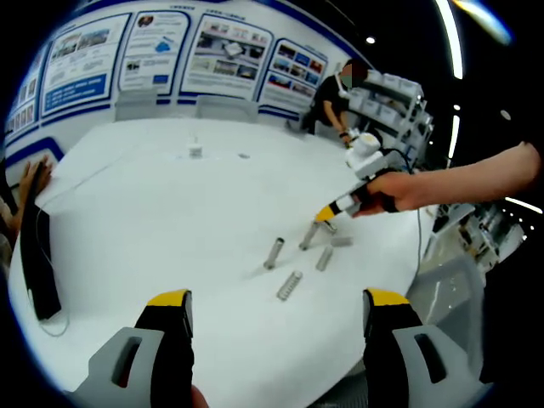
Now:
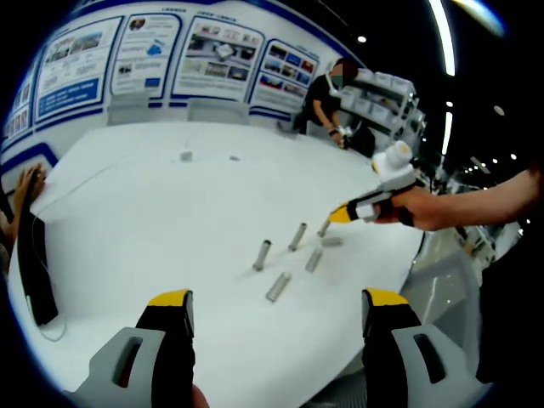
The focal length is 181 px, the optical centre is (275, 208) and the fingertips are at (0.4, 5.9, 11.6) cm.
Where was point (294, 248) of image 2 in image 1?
[305, 247]
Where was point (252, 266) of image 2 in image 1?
[263, 264]
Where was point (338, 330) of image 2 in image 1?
[344, 329]
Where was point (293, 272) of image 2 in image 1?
[304, 271]
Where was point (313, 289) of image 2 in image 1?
[323, 288]
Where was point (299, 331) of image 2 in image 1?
[308, 330]
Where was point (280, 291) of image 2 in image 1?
[291, 290]
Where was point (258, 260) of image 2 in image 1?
[270, 258]
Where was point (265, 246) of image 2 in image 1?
[278, 243]
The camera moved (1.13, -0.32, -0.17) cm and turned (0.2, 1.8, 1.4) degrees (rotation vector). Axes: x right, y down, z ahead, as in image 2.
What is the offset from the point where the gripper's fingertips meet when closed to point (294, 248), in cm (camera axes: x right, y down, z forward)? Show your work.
Match in image 1: (305, 247)
Lens distortion: small
Without the rotation = (305, 247) rotated by (-0.2, -1.8, -1.4) degrees = (300, 247)
Disparity in x = 300 - 294 = 6 px, too small to triangulate
Estimated depth ≈ 31.7 cm
Right of the camera ≈ 3.5 cm
Down from the camera ≈ 7.2 cm
From the fingertips = (right, down, depth) - fingertips = (3.5, 7.2, 31.7) - (0.4, 5.9, 11.6) = (3.1, 1.3, 20.1) cm
Between the fingers? no
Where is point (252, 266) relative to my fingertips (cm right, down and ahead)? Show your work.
Match in image 1: (263, 264)
Lens distortion: small
Without the rotation = (263, 264) rotated by (-0.2, -1.8, -1.4) degrees = (259, 265)
Disparity in x = 259 - 252 = 7 px, too small to triangulate
Estimated depth ≈ 26.7 cm
Right of the camera ≈ -3.4 cm
Down from the camera ≈ 9.0 cm
From the fingertips = (right, down, depth) - fingertips = (-3.4, 9.0, 26.7) - (0.4, 5.9, 11.6) = (-3.8, 3.1, 15.1) cm
Between the fingers? no
